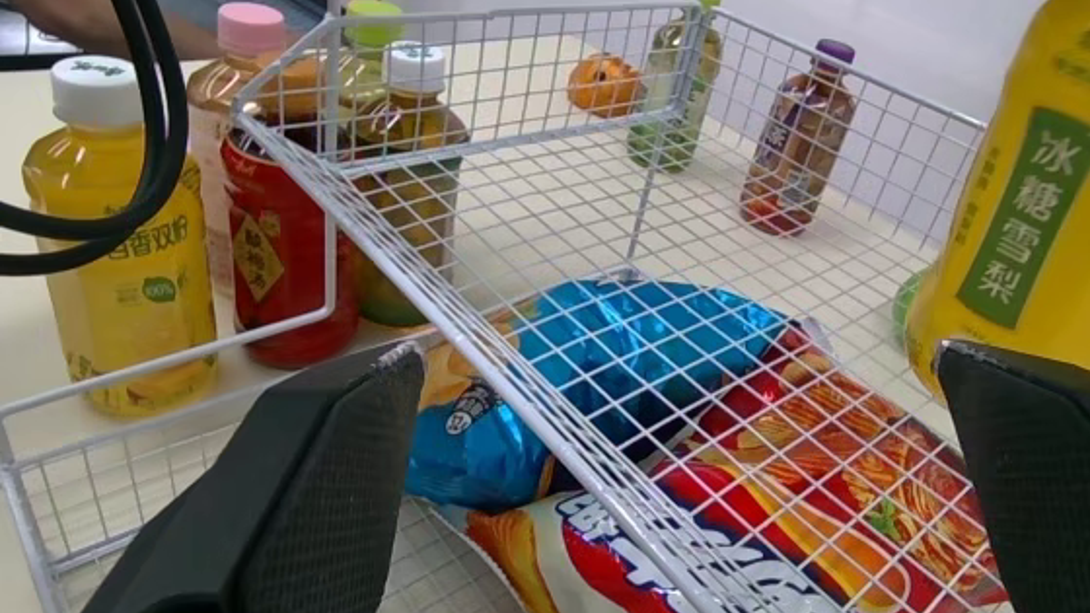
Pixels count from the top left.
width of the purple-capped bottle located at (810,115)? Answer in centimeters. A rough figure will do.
roughly 6 cm

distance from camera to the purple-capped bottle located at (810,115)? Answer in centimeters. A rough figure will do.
roughly 57 cm

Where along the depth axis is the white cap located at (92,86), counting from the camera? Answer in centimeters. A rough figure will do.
roughly 27 cm

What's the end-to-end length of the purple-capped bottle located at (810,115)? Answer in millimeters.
roughly 153 mm

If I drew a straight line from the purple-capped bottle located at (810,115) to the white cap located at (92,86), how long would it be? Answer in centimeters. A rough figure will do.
roughly 45 cm

